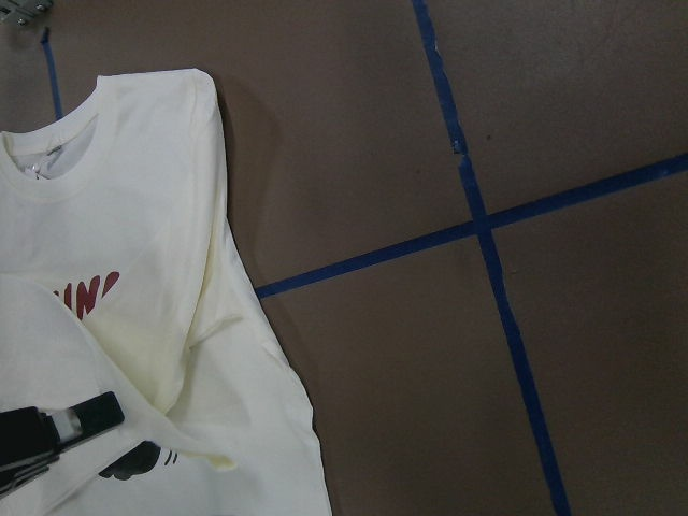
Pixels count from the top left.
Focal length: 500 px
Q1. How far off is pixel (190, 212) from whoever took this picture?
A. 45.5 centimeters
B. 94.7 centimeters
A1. A

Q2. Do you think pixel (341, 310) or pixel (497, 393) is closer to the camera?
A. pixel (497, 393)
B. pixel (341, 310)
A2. A

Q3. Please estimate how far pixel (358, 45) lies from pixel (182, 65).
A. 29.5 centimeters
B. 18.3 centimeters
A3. B

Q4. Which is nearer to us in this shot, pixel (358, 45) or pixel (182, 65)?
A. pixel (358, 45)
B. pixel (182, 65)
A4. A

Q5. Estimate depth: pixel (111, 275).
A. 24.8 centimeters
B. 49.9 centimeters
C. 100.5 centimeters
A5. B

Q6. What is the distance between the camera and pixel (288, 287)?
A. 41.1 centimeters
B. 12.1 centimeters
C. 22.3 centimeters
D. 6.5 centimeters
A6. A

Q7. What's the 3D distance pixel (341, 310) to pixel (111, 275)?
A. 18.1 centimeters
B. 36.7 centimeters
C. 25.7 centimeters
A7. C

